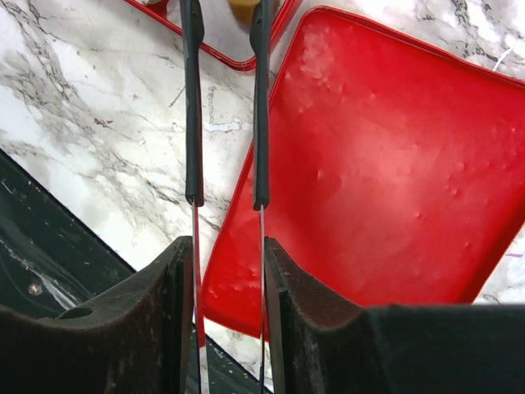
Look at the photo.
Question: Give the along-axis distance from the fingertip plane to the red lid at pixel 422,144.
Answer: 11.0 centimetres

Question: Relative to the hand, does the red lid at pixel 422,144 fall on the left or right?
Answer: right

